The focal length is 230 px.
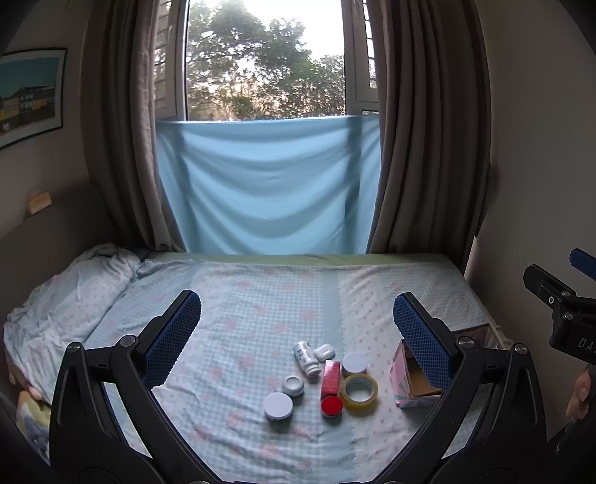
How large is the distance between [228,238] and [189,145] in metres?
0.579

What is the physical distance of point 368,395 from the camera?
46.2 centimetres

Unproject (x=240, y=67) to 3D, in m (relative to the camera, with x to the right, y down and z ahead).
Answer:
(-0.298, -0.826, 0.936)

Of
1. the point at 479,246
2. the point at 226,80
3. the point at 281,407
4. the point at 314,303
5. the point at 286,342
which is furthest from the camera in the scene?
the point at 226,80

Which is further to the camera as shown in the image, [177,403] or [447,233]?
[447,233]

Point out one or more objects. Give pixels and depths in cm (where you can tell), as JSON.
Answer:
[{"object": "white pill bottle", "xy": [306, 358], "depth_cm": 54.6}, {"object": "rumpled blanket", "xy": [70, 283]}, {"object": "red-lidded jar", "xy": [331, 407], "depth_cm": 41.7}, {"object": "blue cloth", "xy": [268, 186], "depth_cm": 116.6}, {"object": "white earbud case", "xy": [324, 350], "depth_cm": 59.4}, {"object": "yellow tape roll", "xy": [359, 389], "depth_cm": 48.3}]

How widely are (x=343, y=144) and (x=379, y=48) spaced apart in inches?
20.16

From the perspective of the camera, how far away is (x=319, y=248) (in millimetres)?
1306

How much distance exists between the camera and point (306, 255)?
1052mm

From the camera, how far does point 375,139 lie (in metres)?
1.028

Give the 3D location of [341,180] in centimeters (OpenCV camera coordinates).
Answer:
(21.7, -24.6, 113.3)

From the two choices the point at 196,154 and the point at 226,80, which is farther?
the point at 196,154

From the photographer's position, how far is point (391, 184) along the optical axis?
0.920m

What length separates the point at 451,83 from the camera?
69.0 cm

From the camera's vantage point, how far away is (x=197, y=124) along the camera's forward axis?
1.036 meters

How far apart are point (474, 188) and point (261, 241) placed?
1170 mm

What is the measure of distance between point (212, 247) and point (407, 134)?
1215 mm

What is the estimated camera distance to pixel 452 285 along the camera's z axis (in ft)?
2.554
